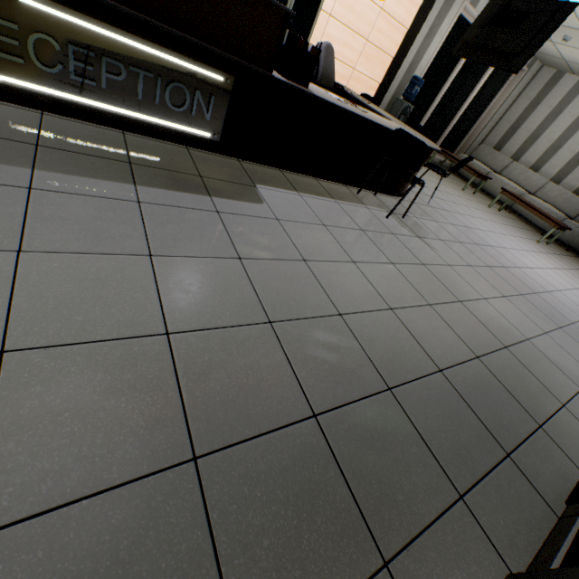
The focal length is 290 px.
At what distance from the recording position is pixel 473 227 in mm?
5078

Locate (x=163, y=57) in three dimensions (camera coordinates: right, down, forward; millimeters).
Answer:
(-920, -1692, 2111)

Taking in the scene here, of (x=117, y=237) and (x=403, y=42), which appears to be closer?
(x=117, y=237)

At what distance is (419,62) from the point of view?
21.9ft

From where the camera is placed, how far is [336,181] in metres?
3.63

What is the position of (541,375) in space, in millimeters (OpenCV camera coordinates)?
(1962, 673, 2254)

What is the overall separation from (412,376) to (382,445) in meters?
0.52

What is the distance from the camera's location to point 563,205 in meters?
7.80

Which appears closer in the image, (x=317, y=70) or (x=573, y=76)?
(x=317, y=70)

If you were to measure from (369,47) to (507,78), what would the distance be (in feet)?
17.3

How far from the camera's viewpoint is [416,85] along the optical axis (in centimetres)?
661

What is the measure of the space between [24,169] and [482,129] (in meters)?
11.6

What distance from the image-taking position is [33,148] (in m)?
1.73

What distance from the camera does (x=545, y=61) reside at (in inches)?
307

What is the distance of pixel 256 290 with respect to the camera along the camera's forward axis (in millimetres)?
1628

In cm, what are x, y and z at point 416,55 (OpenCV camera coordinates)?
(286, -527, 652)

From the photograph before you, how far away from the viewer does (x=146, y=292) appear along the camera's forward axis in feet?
4.33

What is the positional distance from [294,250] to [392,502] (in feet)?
5.02

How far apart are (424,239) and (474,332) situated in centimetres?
153

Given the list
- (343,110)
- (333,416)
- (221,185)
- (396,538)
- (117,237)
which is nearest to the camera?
(396,538)

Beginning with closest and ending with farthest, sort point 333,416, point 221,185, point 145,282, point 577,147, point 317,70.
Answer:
point 333,416
point 145,282
point 221,185
point 317,70
point 577,147

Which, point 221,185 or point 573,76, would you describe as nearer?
point 221,185

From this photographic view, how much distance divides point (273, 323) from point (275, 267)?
480mm
